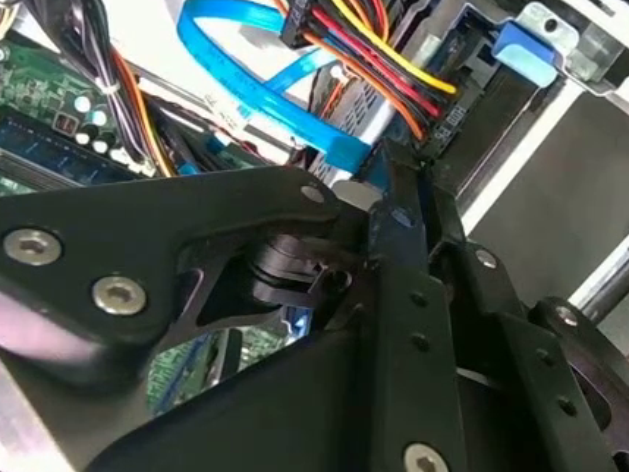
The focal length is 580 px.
<question>How far from the camera would you say the surface at (x=236, y=138) is in meters? Return JSON.</question>
<answer>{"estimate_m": 0.257}</answer>
<question>What's the 3D distance the surface at (x=236, y=138) to the surface at (x=22, y=355) in meters? Return JSON.</question>
<answer>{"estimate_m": 0.194}</answer>
<question>Who's closer to the camera, the surface at (x=188, y=104) or the surface at (x=626, y=402)? Return JSON.</question>
<answer>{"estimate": "surface at (x=626, y=402)"}</answer>
<question>I need to know which is nearer the camera, the surface at (x=197, y=222) or the surface at (x=13, y=151). Return JSON.</question>
<answer>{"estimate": "surface at (x=197, y=222)"}</answer>
<question>When you look at this picture and think about how far things are from the camera, which would you say is nearer, the surface at (x=22, y=355) or the surface at (x=37, y=185)? Return JSON.</question>
<answer>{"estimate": "surface at (x=22, y=355)"}</answer>
<question>Estimate how far the surface at (x=626, y=402) lies from the surface at (x=197, y=222) in the physical scene. In meters, please. Return JSON.</question>
<answer>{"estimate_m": 0.078}</answer>
